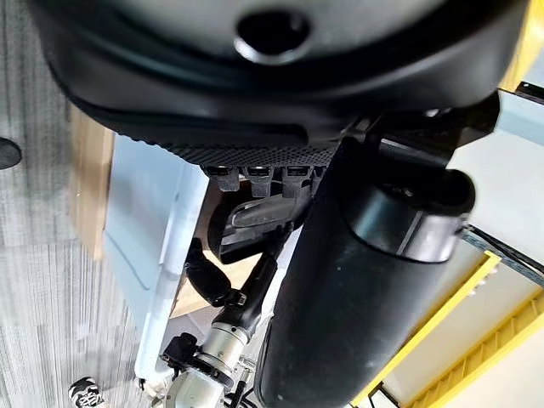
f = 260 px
point [111, 341] z-depth (inches)	37.0
less depth (point [390, 299] vs point [257, 319])	point [390, 299]
point [8, 102] z-depth (inches)	17.3
